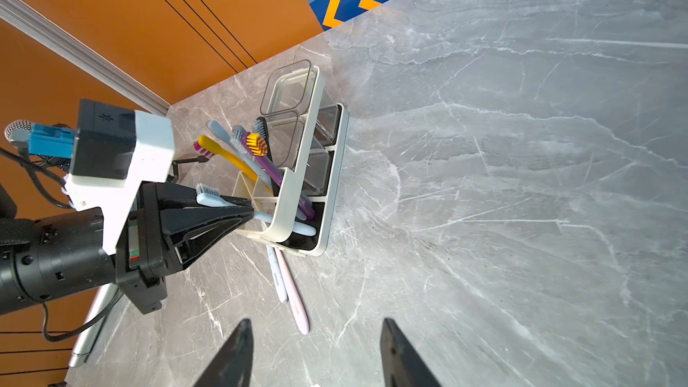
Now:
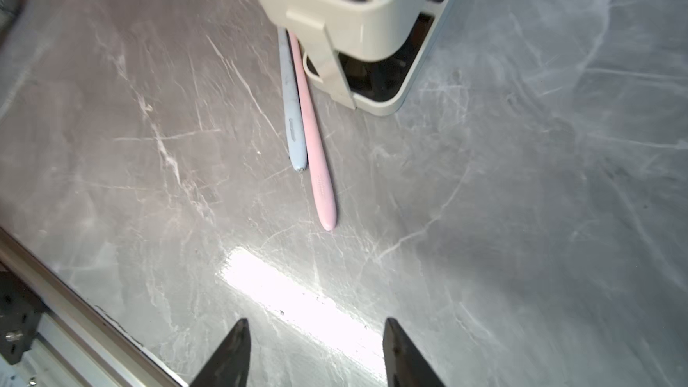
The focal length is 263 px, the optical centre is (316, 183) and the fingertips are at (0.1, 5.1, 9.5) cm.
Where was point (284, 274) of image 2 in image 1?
[288, 376]
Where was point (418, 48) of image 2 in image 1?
[321, 217]
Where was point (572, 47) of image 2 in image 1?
[390, 193]
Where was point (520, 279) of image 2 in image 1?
[410, 325]
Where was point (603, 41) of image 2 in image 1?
[400, 186]
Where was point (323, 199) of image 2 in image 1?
[299, 315]
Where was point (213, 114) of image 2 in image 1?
[237, 285]
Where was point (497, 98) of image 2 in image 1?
[367, 227]
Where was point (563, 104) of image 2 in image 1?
[395, 220]
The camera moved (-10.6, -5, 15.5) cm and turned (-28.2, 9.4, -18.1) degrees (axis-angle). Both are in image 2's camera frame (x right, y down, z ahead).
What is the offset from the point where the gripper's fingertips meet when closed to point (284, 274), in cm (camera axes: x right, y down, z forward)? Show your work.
Same point in image 1: (288, 376)
Lens distortion: small, but non-square pixels can throw off triangulation
Depth by eye: about 21.3 cm
Right of the camera: about -2.6 cm
Down from the camera: about 6.9 cm
Offset = (right, down, depth) - fingertips = (-2.6, 6.9, 21.3) - (0.1, 5.1, 9.5) = (-2.7, 1.8, 11.8) cm
Would the fingertips close on that exact spot? no
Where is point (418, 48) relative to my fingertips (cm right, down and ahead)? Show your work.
Same point in image 1: (321, 217)
Lens distortion: small
Without the rotation = (321, 217) rotated by (28.2, -9.4, 18.1) degrees = (286, 77)
Disparity in x = 286 - 418 = -132 px
Pixels from centre = 286 - 316 = -30 px
Depth = (focal length * move right - pixels from centre * move ahead) / disparity = (263 * (-10.6) - (-30) * 15.5) / (-132) = (-2787.8 - (-465)) / (-132) = -2322.8 / (-132) = 17.6 cm
Right of the camera: about 6.8 cm
Down from the camera: about -8.4 cm
Offset = (right, down, depth) - fingertips = (6.8, -8.4, 17.6) - (0.1, 5.1, 9.5) = (6.7, -13.5, 8.1) cm
Would the fingertips close on that exact spot? no
